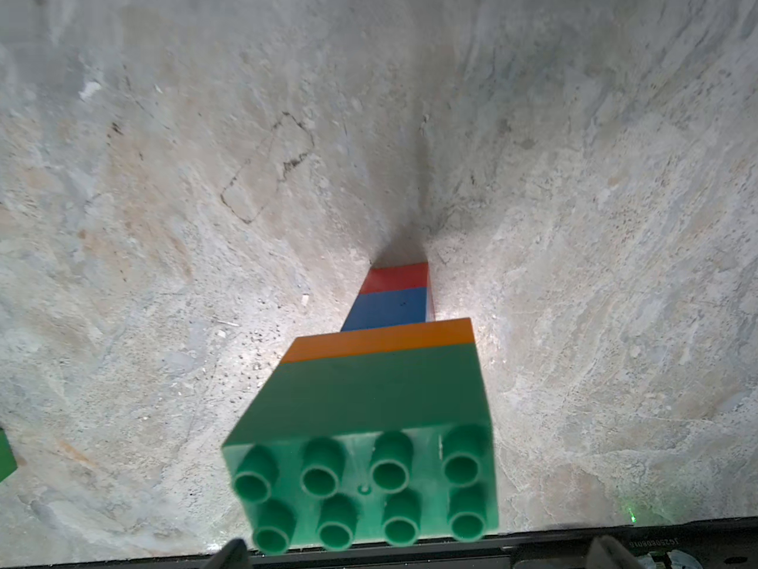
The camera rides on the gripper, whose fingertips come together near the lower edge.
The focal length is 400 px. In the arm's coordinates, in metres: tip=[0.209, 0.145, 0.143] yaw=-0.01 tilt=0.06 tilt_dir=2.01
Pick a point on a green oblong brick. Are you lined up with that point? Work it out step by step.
Green oblong brick: at (376, 416)
Where the gripper would land: (423, 326)
Offset right in the picture ≈ -0.010 m
Offset up in the picture ≈ 0.032 m, ignoring height (the point only appears below the landing spot because of the viewpoint)
Picture right, in the arm's axes = (cos(yaw), sin(yaw)) = (cos(-0.01), sin(-0.01)) = (1.000, -0.010)
Picture up, in the arm's axes = (-sin(yaw), cos(yaw)) = (0.010, 1.000)
Move = offset right × picture right + offset up × picture up = -0.010 × (1.000, -0.010) + 0.032 × (0.010, 1.000) = (-0.010, 0.032) m
Target = tip + move = (0.209, 0.145) + (-0.010, 0.032) = (0.199, 0.177) m
Length of the move = √((-0.010)² + 0.032²) = 0.034 m
Lined up (within 0.02 m)? 0.034 ≥ 0.02, so no
